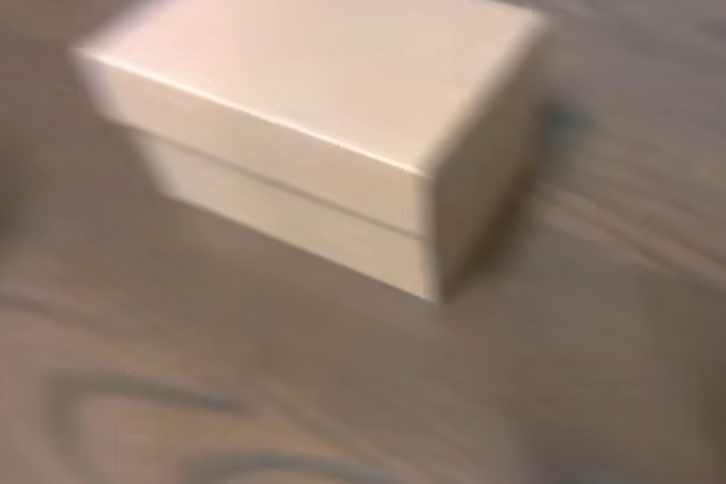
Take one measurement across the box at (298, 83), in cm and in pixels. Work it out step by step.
Actual size ≈ 23.1 cm
Edge pixels: (129, 15), (525, 174)
Size in the image = √((525 - 129)² + (174 - 15)²) = 427 px
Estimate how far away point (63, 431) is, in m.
0.327
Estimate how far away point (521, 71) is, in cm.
33.0
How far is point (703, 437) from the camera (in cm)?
31.7
